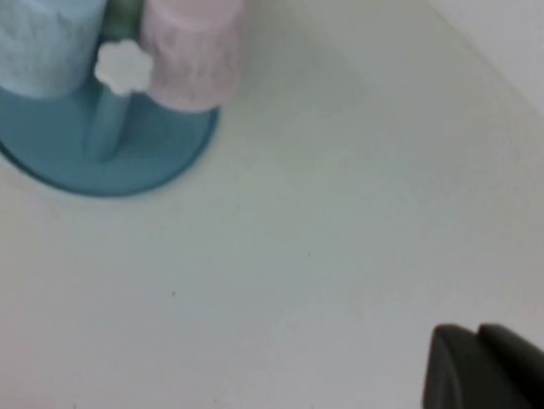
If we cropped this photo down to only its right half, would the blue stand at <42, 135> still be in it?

no

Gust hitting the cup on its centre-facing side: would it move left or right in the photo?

left

